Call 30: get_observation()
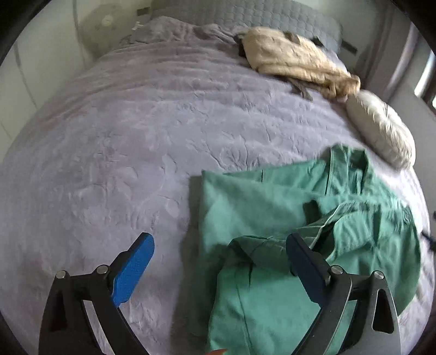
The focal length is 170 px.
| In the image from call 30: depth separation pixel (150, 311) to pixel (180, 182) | 9 cm. |
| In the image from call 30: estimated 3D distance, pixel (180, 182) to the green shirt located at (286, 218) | 15 cm. |
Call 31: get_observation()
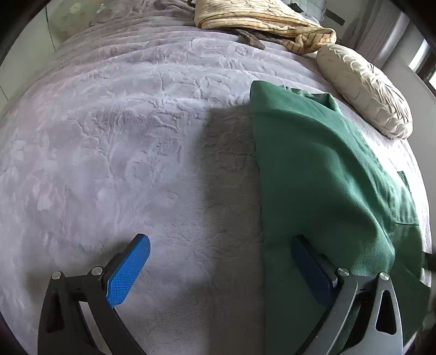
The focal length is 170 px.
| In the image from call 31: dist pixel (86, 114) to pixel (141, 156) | 12 cm. |
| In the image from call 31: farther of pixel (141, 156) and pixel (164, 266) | Pixel (141, 156). |
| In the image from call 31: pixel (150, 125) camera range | 15 cm. |
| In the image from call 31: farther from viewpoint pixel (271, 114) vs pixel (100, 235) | Pixel (271, 114). |
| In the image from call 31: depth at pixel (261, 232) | 13 cm. |
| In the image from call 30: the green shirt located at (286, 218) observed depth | 21 cm. |
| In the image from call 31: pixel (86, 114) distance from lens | 16 cm. |
